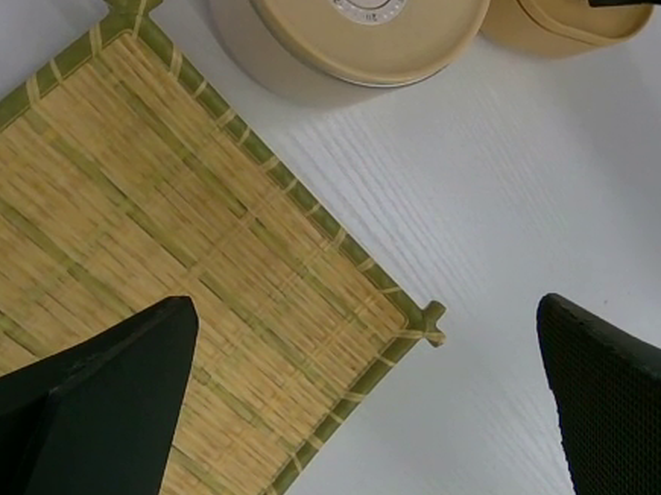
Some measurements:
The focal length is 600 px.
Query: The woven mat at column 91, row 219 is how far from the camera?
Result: 25.9 centimeters
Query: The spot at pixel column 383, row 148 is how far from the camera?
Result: 31.6 centimeters
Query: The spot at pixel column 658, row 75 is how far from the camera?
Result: 39.6 centimeters
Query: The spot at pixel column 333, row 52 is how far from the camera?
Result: 22.9 centimeters
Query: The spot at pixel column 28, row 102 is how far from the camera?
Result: 24.2 centimeters
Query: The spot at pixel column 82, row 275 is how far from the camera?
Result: 25.9 centimeters
